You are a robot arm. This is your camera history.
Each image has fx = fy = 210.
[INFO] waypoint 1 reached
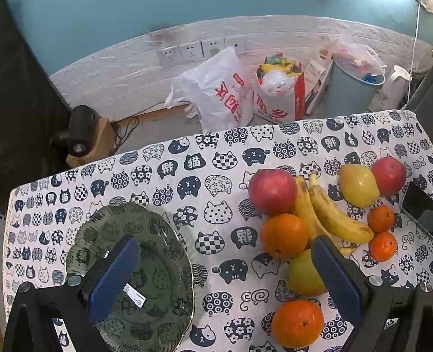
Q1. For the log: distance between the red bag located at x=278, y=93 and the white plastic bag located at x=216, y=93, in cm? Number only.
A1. 21.1

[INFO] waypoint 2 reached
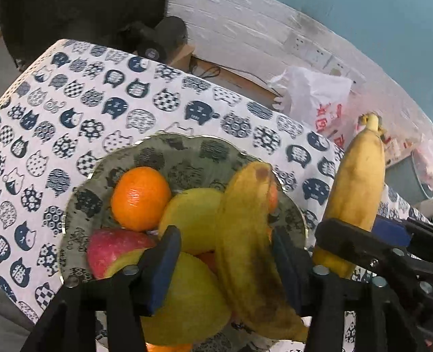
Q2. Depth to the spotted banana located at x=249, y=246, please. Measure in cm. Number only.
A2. 12.7

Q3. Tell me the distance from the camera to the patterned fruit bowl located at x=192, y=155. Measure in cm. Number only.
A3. 26.2

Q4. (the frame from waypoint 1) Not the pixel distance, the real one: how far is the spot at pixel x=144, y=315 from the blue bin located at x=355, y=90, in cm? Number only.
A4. 91.8

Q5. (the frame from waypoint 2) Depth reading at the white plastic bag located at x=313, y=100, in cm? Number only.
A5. 58.5

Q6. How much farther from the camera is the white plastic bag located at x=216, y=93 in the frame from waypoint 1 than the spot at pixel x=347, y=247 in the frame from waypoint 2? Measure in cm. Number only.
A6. 58.9

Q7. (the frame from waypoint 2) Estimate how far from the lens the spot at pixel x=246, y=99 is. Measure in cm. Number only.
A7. 29.6

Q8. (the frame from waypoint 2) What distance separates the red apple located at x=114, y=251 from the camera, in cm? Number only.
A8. 14.3

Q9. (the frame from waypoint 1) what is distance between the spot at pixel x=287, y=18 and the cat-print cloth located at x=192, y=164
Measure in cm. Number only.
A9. 68.8

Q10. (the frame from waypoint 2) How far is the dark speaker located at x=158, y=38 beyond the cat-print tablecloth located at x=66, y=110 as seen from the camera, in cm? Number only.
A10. 33.1

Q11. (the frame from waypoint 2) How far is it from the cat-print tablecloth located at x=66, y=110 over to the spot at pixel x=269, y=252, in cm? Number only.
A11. 33.1

